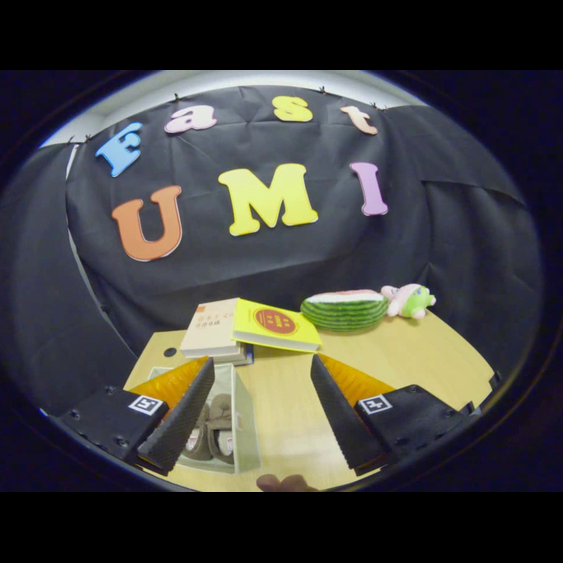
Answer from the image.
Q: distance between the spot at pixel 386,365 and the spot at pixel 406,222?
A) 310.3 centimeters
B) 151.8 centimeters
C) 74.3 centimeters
C) 74.3 centimeters
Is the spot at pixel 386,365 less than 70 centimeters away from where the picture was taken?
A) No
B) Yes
B) Yes
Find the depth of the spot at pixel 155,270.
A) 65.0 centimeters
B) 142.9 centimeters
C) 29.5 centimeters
A) 65.0 centimeters
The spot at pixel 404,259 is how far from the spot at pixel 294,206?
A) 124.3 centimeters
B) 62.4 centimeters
B) 62.4 centimeters
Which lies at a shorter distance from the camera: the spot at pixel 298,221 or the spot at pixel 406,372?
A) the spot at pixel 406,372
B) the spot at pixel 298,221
A) the spot at pixel 406,372
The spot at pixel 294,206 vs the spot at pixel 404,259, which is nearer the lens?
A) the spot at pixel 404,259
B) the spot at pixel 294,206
B) the spot at pixel 294,206
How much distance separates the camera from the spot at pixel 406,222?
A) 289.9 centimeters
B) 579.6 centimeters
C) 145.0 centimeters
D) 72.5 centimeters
D) 72.5 centimeters
